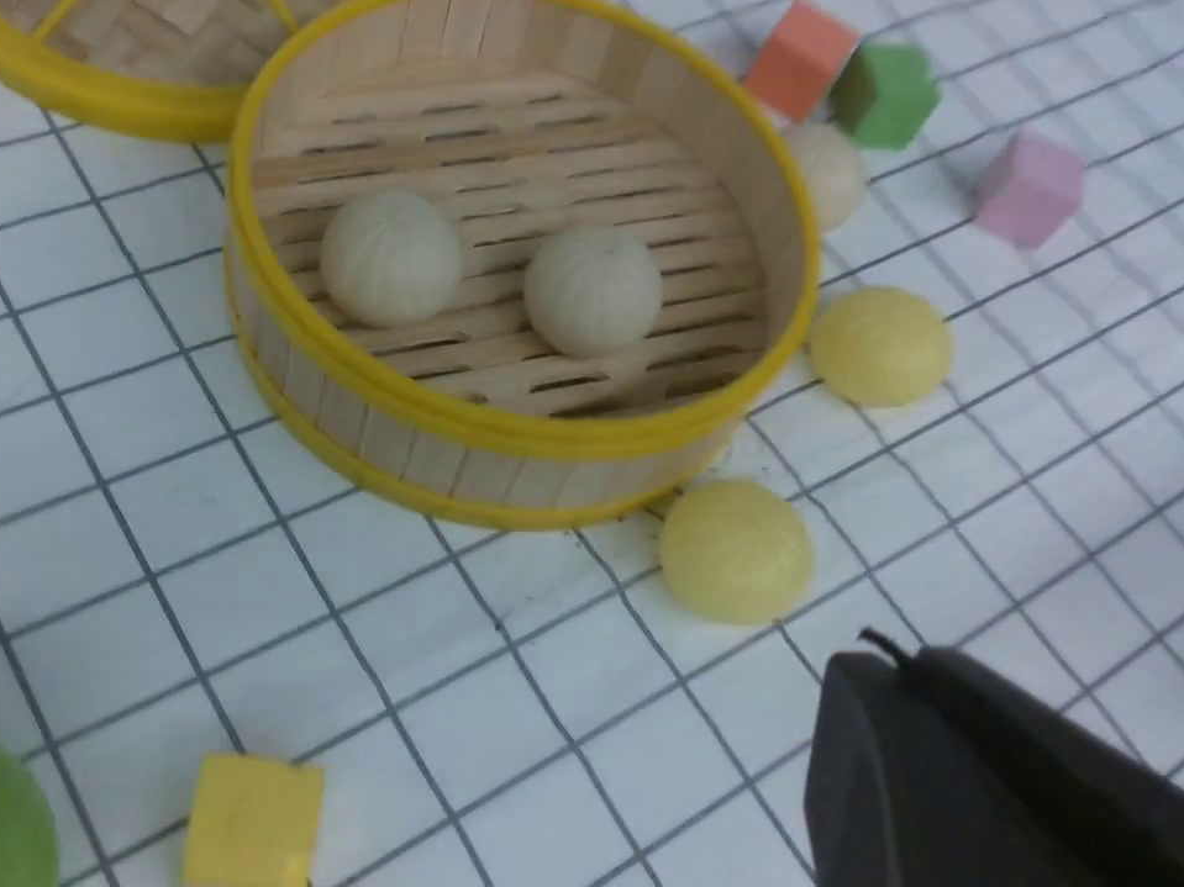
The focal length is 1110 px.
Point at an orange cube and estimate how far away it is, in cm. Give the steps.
Position in the image: (809, 46)
Endpoints: (766, 39), (833, 81)
Span in the image = √((833 − 766)² + (81 − 39)²) = 79 px
Actual span ≈ 3.7 cm
Distance from the camera = focal length × actual span / span in the image = 1110 × 3.7 / 79 = 52.0 cm
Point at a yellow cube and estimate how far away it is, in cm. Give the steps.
Position in the image: (261, 796)
Endpoints: (190, 817), (315, 836)
Span in the image = √((315 − 190)² + (836 − 817)²) = 126 px
Actual span ≈ 3.4 cm
Distance from the camera = focal length × actual span / span in the image = 1110 × 3.4 / 126 = 30.0 cm
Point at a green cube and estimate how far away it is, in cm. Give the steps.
Position in the image: (885, 89)
Endpoints: (846, 67), (924, 122)
Span in the image = √((924 − 846)² + (122 − 67)²) = 95 px
Actual span ≈ 4.5 cm
Distance from the camera = focal length × actual span / span in the image = 1110 × 4.5 / 95 = 52.6 cm
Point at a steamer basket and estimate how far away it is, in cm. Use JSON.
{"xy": [530, 107], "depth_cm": 46.5}
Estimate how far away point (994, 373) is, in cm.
49.4
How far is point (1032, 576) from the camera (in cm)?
44.2
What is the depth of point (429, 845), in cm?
34.0
